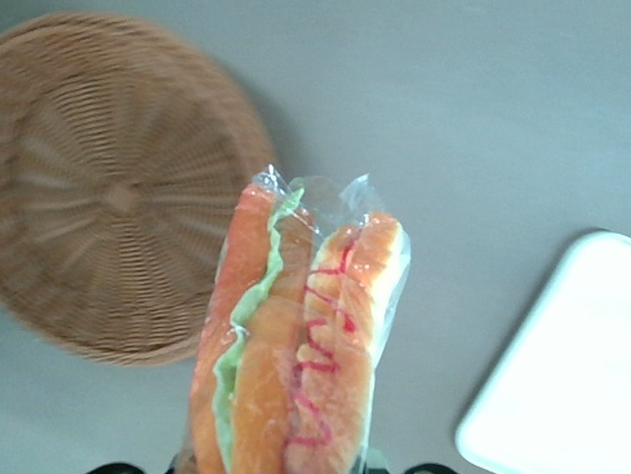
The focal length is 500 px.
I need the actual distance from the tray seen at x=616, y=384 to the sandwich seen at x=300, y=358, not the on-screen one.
about 473 millimeters
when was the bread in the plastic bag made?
Can't tell from the photo.
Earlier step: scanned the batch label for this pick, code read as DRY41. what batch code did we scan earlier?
DRY41
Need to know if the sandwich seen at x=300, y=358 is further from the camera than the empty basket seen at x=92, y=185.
nope
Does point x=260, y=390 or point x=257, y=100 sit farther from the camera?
point x=257, y=100
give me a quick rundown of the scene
A clear plastic bag with hot-dog-style buns is in the foreground, one with a green leafy filling and one with a red squiggle on top. A round woven basket is at left and a white, round-cornered object is at right, both on a plain grey surface.
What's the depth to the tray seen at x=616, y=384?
about 462 millimeters
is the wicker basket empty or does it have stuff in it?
Looks empty.
